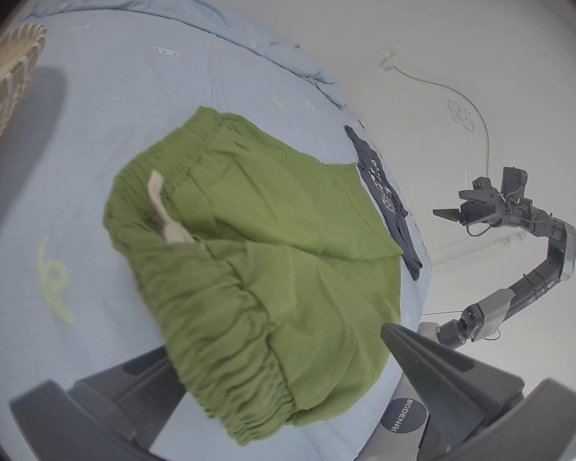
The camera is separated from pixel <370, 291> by twenty-five centimetres.
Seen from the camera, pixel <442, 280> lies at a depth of sixty-nine centimetres.
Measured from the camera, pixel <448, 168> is seventy-one centimetres away.
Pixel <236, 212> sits twelve centimetres from the camera.
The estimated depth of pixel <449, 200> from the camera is seventy-two centimetres.
